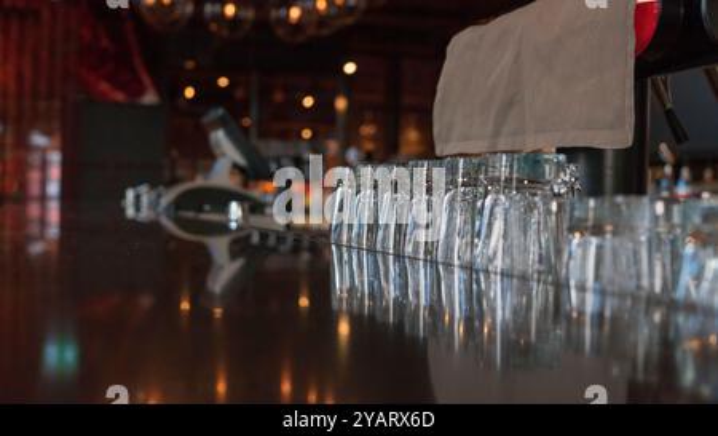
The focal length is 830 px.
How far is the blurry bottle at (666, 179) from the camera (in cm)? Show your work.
Edges: (668, 163), (664, 195)
Actual size: about 17.1 cm
Apparent size = sqrt((668 - 664)^2 + (195 - 163)^2) = 32 px
Depth = focal length * actual size / apparent size = 830 * 17.1 / 32 = 443.5 cm
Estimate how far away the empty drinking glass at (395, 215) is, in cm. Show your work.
Edges: (395, 166), (392, 253)
Actual size: about 12.0 cm
Apparent size = sqrt((395 - 392)^2 + (253 - 166)^2) = 87 px
Depth = focal length * actual size / apparent size = 830 * 12.0 / 87 = 114.5 cm
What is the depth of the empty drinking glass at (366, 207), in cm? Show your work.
Edges: (370, 165), (363, 248)
Actual size: about 12.3 cm
Apparent size = sqrt((370 - 363)^2 + (248 - 165)^2) = 83 px
Depth = focal length * actual size / apparent size = 830 * 12.3 / 83 = 123.0 cm
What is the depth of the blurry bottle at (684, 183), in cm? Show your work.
Edges: (681, 166), (684, 197)
Actual size: about 19.5 cm
Apparent size = sqrt((684 - 681)^2 + (197 - 166)^2) = 31 px
Depth = focal length * actual size / apparent size = 830 * 19.5 / 31 = 522.1 cm
